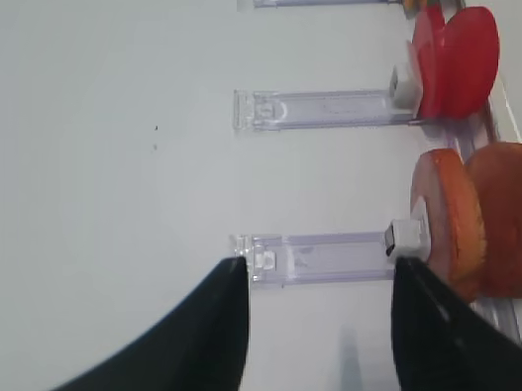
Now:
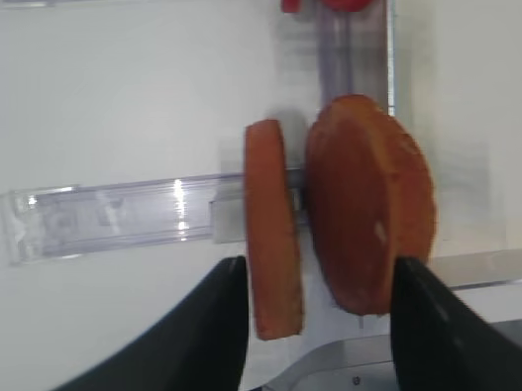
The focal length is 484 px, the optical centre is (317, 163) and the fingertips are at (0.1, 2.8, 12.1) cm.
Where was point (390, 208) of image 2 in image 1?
out of view
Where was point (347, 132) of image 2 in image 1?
[490, 155]
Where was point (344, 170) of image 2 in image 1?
[491, 182]
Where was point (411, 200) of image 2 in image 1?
out of view
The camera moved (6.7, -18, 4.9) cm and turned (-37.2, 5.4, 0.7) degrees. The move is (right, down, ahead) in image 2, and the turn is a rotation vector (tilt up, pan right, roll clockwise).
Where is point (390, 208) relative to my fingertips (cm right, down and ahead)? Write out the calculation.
Match in image 1: out of view, so can't triangulate
Depth ≈ 17.3 cm
Right of the camera = (x - centre x) × depth / focal length = (390 - 317) × 17.3 / 484 = 2.6 cm
Down from the camera = (y - centre y) × depth / focal length = (208 - 163) × 17.3 / 484 = 1.6 cm
From the fingertips = (right, down, depth) - fingertips = (2.6, 1.6, 17.3) - (0.1, 2.8, 12.1) = (2.5, -1.2, 5.2) cm
Is that point where the fingertips would close? no
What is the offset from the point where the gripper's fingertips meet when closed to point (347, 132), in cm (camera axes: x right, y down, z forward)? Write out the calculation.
Match in image 1: (490, 155)
Lens distortion: small
Without the rotation = (490, 155) rotated by (37.2, -5.4, -0.7) degrees = (475, -213)
Parallax in y = -213 - 132 = -345 px
Pixels from centre = -213 - 163 = -376 px
Depth = (focal length × move down - pixels from centre × move ahead) / parallax = (484 × (-18) - (-376) × 4.9) / (-345) = (-8712 - (-1842.4)) / (-345) = -6869.6 / (-345) = 19.9 cm
Right of the camera = (x - centre x) × depth / focal length = (347 - 317) × 19.9 / 484 = 1.2 cm
Down from the camera = (y - centre y) × depth / focal length = (132 - 163) × 19.9 / 484 = -1.3 cm
From the fingertips = (right, down, depth) - fingertips = (1.2, -1.3, 19.9) - (0.1, 2.8, 12.1) = (1.1, -4.1, 7.8) cm
Is that point where the fingertips would close? no
